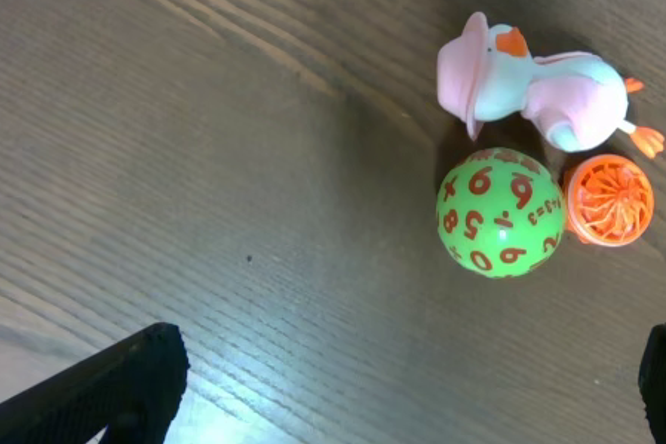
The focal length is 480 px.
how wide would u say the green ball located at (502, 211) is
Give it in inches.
2.4 in
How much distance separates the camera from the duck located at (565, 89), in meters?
0.250 m
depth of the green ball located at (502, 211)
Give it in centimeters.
22.0 cm
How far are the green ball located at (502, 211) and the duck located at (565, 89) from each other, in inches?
3.1 in
